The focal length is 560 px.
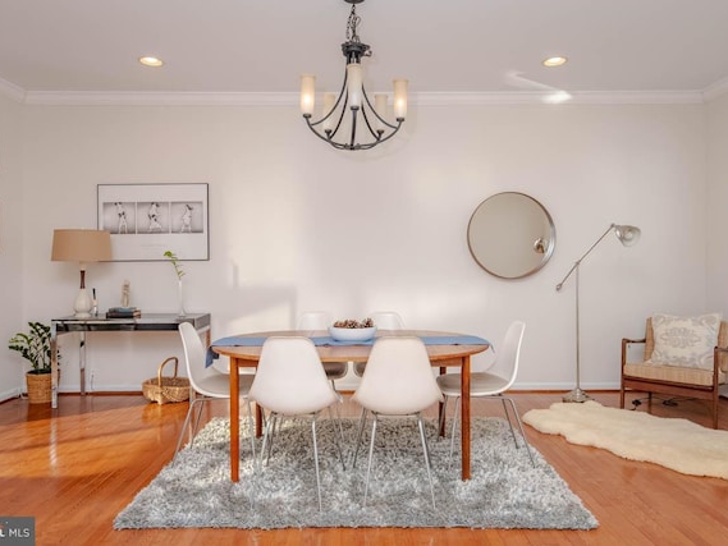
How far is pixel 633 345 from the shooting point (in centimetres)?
497

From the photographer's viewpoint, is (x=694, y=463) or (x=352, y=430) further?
(x=352, y=430)

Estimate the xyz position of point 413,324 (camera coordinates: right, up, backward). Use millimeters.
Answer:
(437, -450, -4921)

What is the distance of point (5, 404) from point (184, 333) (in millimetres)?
2422

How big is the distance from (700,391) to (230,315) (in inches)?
144

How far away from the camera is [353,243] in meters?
4.91

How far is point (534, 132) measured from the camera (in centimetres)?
496

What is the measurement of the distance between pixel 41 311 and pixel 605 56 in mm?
5020

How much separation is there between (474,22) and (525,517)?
2.85 metres

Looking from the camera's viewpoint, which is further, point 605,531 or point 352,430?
point 352,430

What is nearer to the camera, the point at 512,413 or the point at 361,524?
the point at 361,524

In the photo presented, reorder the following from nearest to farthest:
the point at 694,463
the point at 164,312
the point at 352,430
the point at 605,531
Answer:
the point at 605,531
the point at 694,463
the point at 352,430
the point at 164,312

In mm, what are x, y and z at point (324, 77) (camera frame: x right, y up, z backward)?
(-318, 1566, -4468)

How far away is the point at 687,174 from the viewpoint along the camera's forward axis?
16.3 ft

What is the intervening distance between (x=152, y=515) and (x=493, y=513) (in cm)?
146

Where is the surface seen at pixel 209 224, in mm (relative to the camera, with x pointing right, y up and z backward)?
(-1356, 426, -4875)

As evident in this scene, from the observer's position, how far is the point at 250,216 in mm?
4896

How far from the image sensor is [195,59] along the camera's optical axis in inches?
161

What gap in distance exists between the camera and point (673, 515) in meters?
2.47

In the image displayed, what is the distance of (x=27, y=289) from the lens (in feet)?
15.9

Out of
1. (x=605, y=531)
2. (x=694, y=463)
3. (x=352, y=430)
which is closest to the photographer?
(x=605, y=531)

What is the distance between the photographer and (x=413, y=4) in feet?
10.7

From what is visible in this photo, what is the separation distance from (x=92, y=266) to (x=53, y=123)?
4.25ft
